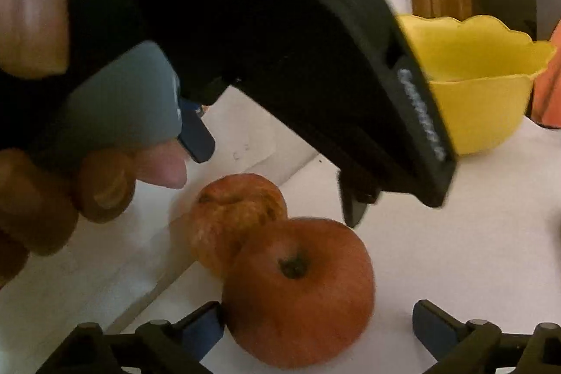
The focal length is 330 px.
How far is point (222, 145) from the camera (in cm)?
22.5
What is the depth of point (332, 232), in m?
0.138
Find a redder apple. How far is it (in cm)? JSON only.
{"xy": [299, 287], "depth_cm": 12.4}
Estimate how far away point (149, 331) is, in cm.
8.1
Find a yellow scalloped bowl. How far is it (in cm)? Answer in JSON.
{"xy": [480, 66], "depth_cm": 30.4}
